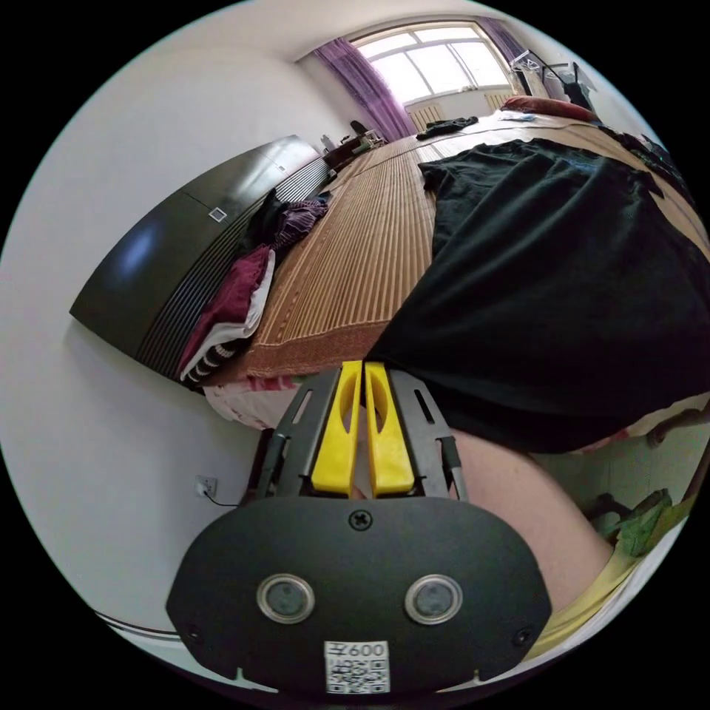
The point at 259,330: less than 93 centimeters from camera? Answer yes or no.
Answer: yes
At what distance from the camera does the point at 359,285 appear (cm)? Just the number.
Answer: 30.9
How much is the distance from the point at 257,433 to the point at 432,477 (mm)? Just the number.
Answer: 1246
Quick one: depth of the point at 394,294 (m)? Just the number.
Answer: 0.264
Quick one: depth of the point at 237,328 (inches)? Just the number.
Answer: 15.5
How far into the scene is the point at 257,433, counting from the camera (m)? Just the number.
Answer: 1.083
